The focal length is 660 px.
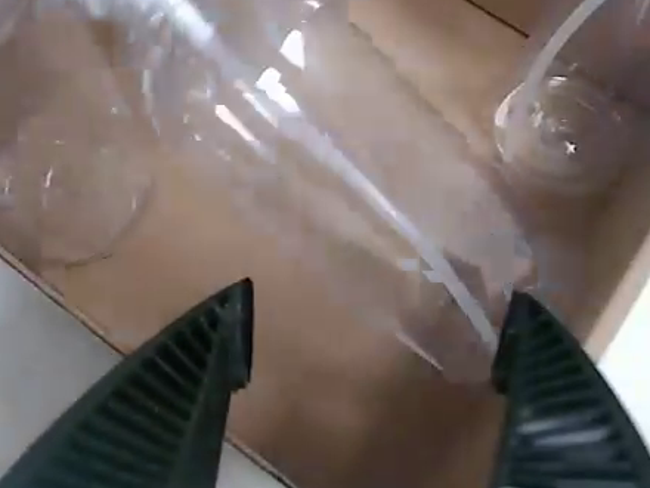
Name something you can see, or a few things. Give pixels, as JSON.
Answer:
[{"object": "clear bottle", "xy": [316, 163]}]

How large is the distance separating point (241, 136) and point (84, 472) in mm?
125

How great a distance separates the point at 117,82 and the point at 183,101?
2.0 centimetres

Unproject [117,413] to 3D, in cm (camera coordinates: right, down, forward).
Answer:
(-3.0, 2.5, 9.7)

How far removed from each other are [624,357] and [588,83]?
0.08m

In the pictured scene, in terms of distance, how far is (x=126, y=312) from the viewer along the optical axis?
173mm

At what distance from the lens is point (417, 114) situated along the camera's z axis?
0.20 meters

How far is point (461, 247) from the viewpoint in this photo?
18.9 centimetres

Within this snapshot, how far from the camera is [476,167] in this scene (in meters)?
0.20

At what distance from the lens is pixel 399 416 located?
17.0 centimetres

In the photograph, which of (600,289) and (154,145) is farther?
(154,145)

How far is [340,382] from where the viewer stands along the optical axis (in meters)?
0.17

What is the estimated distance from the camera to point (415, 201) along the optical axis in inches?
7.60

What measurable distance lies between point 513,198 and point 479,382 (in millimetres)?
56

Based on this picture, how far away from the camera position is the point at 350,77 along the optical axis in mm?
205

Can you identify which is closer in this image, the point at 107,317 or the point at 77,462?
the point at 77,462

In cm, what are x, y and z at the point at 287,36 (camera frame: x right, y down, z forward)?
(-1.2, -6.5, 20.7)

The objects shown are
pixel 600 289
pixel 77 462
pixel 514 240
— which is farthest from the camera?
pixel 514 240
